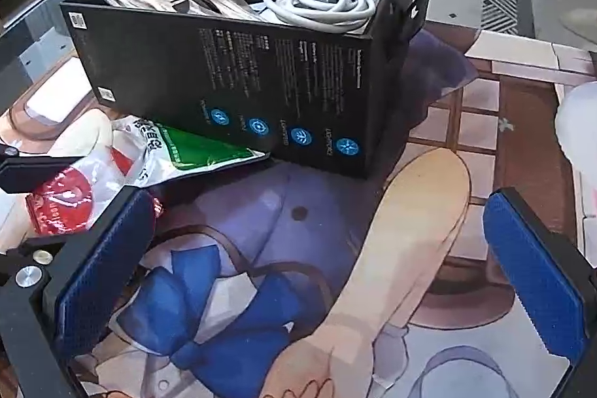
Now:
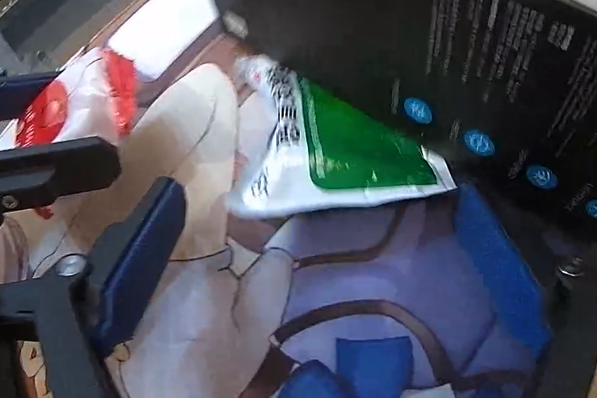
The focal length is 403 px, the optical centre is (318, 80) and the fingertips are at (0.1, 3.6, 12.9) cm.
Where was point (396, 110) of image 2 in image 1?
[209, 121]
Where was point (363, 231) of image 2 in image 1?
[191, 187]
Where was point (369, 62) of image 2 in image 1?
[187, 95]
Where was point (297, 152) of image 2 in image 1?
[161, 151]
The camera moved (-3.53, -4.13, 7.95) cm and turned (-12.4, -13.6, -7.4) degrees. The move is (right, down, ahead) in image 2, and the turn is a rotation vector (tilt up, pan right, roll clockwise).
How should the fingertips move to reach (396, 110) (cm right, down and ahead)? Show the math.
In image 1: (209, 121)
Lens distortion: too large to triangulate
Estimated depth ≈ 11.9 cm
Right of the camera = (x - centre x) · depth / focal length = (396 - 318) · 11.9 / 403 = 2.3 cm
Down from the camera = (y - centre y) · depth / focal length = (110 - 80) · 11.9 / 403 = 0.9 cm
From the fingertips = (right, down, depth) - fingertips = (2.3, 0.9, 11.9) - (0.1, 3.6, 12.9) = (2.2, -2.7, -1.0) cm
Is that point where the fingertips would close? no
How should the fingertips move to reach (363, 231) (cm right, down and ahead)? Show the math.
In image 1: (191, 187)
Lens distortion: small
With the camera's turn undone = (191, 187) rotated by (12.4, 13.6, 7.4) degrees = (287, 85)
Disparity in y = 85 - 231 = -146 px
Pixels from centre = 85 - 80 = 5 px
Depth = (focal length · move down - pixels from centre · move ahead) / disparity = (403 · (-4.13) - 5 · 7.95) / (-146) = (-1664.39 - 39.75) / (-146) = -1704.14 / (-146) = 11.7 cm
Right of the camera ≈ 1.4 cm
Down from the camera ≈ 4.6 cm
From the fingertips = (right, down, depth) - fingertips = (1.4, 4.6, 11.7) - (0.1, 3.6, 12.9) = (1.3, 1.0, -1.2) cm
Is that point where the fingertips would close? yes
